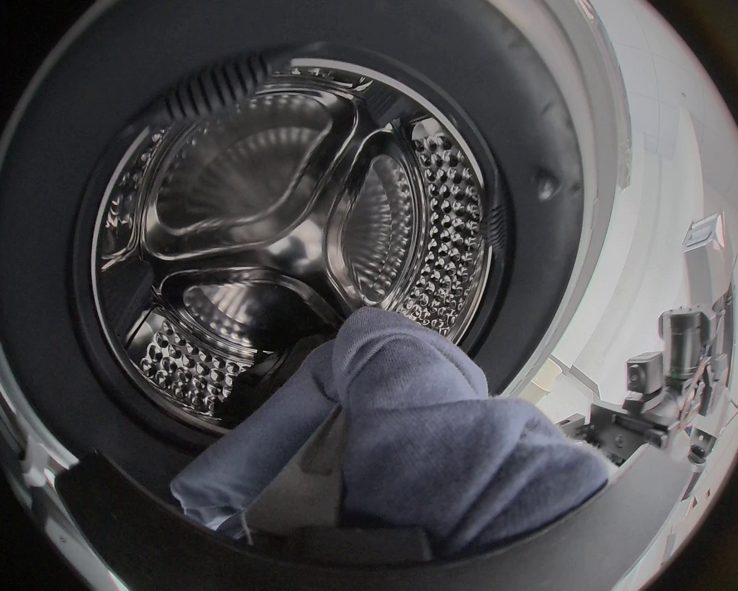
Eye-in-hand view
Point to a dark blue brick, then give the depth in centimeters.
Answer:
I can't see the dark blue brick here.
Estimate, in the real 3D scene, the distance from pixel x=370, y=230 to the drum located at x=254, y=201. I need it in centimeters. Reply in plain English.
Answer:
My estimate is 20 cm.
